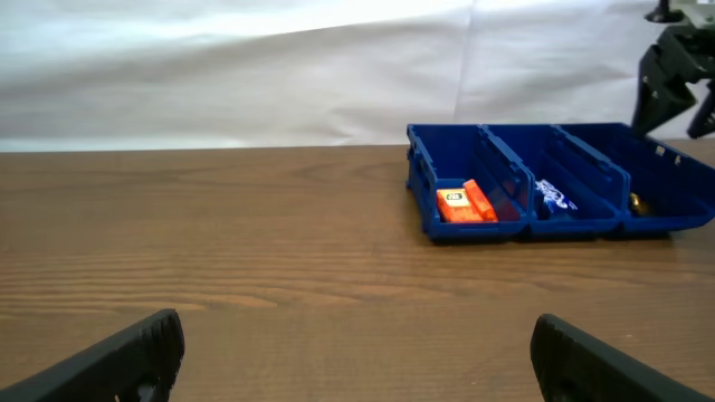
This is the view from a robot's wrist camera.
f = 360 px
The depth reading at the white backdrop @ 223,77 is 57 cm.
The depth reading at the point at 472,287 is 34 cm.
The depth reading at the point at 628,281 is 34 cm.
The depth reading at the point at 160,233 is 41 cm.
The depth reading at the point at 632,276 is 35 cm.
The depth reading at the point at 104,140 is 61 cm.
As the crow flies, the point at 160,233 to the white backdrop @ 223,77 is 28 cm.
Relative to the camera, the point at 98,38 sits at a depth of 54 cm.
